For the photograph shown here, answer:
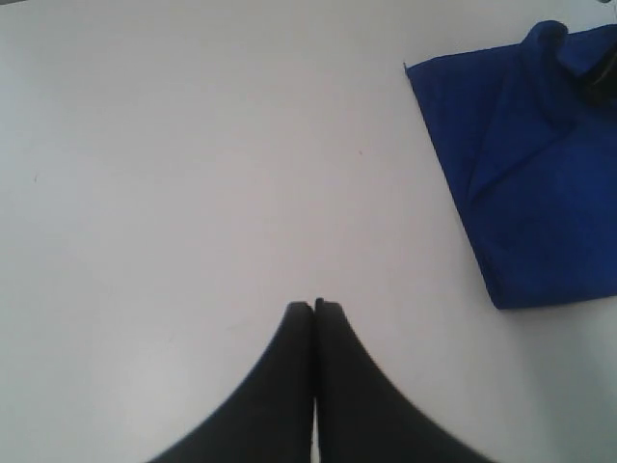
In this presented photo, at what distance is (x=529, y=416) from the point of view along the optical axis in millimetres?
410

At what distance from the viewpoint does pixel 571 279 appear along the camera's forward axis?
0.453 meters

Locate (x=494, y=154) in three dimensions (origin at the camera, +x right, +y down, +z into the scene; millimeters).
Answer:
(202, -60, 516)

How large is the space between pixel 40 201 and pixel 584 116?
610mm

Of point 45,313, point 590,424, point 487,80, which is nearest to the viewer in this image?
point 590,424

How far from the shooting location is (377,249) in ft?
1.586

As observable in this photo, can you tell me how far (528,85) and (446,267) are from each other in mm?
248

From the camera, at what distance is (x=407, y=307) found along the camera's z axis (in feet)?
1.496

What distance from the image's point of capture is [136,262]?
0.489m

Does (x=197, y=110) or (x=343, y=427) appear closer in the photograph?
(x=343, y=427)

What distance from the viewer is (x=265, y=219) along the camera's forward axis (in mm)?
504

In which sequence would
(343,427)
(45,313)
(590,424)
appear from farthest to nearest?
(45,313)
(590,424)
(343,427)

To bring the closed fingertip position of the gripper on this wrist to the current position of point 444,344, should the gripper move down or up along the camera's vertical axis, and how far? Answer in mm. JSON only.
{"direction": "down", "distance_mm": 92}

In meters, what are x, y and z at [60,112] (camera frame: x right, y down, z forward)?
(-0.298, -0.118, 0.579)

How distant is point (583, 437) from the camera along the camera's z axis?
401 mm

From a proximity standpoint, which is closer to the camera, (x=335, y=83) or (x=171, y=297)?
(x=171, y=297)

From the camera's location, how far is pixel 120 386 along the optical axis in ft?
1.433

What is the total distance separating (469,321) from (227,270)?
0.240 meters

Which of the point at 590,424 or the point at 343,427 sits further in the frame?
the point at 590,424

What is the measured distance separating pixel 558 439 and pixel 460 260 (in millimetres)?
169

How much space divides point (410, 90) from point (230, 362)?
36.8cm

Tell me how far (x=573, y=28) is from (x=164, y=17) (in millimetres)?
528

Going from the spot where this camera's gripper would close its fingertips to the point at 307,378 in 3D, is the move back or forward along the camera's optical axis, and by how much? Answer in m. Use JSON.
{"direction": "back", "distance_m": 0.035}

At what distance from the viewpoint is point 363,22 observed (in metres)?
0.622

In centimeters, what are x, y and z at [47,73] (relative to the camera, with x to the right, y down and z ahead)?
(-32.8, -17.3, 60.7)

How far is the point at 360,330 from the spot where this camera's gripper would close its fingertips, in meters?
0.342

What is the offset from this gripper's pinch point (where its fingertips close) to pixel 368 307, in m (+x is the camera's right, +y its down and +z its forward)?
(0.058, 0.062, 0.338)
